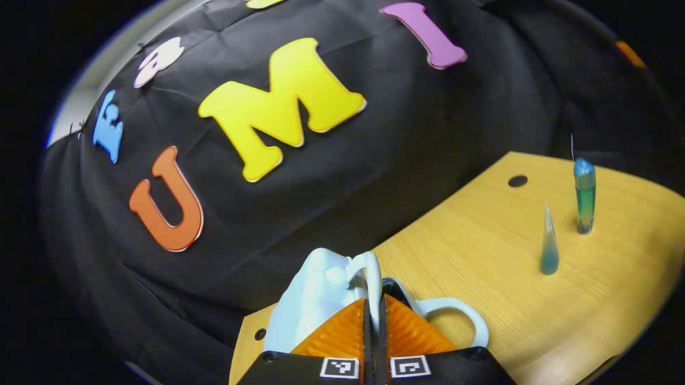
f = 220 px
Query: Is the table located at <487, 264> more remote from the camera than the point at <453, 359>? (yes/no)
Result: yes
